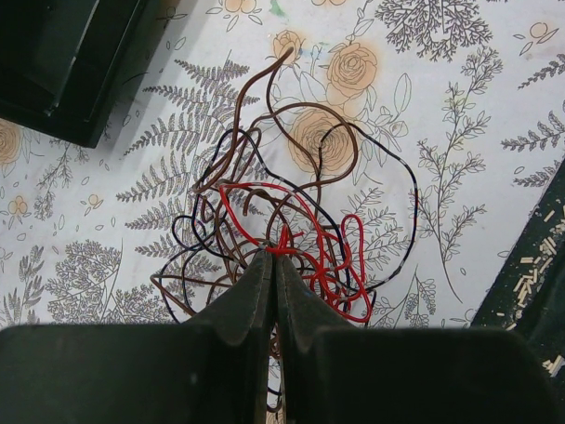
Q: distance the surface at <363, 32> and the surface at <158, 107>
Reply in plain English.
A: About 13.0 cm, straight-line.
Q: Is the surface at <521, 287> or the surface at <88, 243> the nearer one? Reply in plain English.
A: That would be the surface at <521, 287>.
Q: Depth ordering question: the surface at <96, 259> in front of the surface at <338, 19> relative to the camera? (yes/no)
A: No
Q: distance the surface at <340, 176> and the surface at <338, 19>
Reply in plain English.
A: I'd say 8.6 cm.
Q: Tell me the distance between the camera and the surface at <340, 176>. Reply in plain English.
A: That's 20.4 cm.
